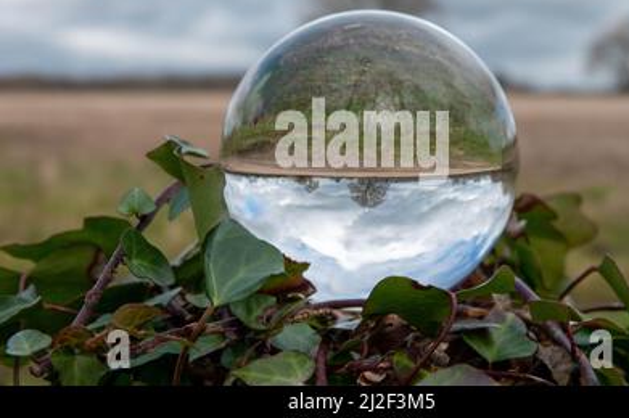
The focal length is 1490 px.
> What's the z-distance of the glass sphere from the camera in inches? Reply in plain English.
I'd estimate 16.0 inches.
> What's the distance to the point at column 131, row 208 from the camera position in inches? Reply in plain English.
The depth is 15.4 inches.
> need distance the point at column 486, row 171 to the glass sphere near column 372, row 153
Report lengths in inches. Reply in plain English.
That's roughly 1.4 inches.
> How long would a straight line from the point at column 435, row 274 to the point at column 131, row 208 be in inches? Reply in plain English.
Looks like 3.4 inches.
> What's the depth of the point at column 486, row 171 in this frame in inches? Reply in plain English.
Approximately 16.6 inches.
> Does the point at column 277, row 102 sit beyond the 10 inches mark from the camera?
Yes
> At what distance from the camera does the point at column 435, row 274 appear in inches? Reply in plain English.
Its depth is about 16.2 inches.
